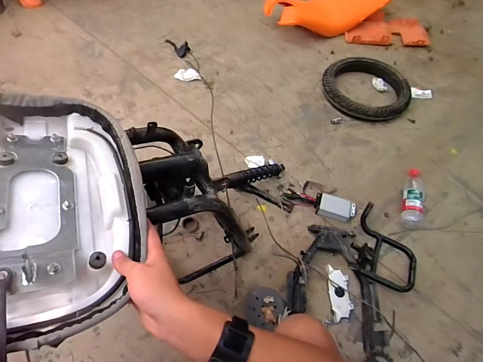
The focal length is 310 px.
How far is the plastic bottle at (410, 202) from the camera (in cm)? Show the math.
Opposite edges: (415, 168), (411, 228)
Real size ≈ 20.1 cm
Apparent size = √((415 − 411)² + (228 − 168)²) = 60 px
Depth = focal length × real size / apparent size = 310 × 20.1 / 60 = 103.8 cm
